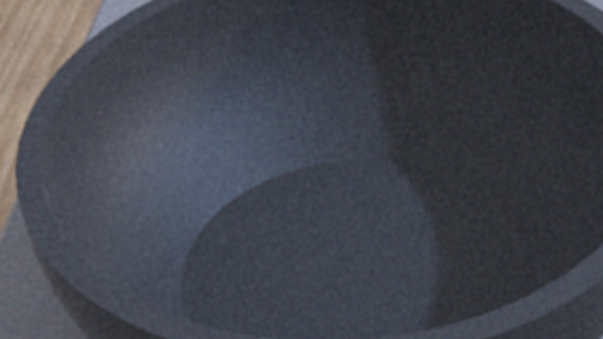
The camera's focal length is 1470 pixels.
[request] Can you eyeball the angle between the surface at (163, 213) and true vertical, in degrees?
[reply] 53
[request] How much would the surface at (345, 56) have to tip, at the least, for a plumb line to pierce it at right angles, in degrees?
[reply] 61
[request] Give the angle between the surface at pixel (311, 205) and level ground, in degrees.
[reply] 0
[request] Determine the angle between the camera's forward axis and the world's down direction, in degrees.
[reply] 51
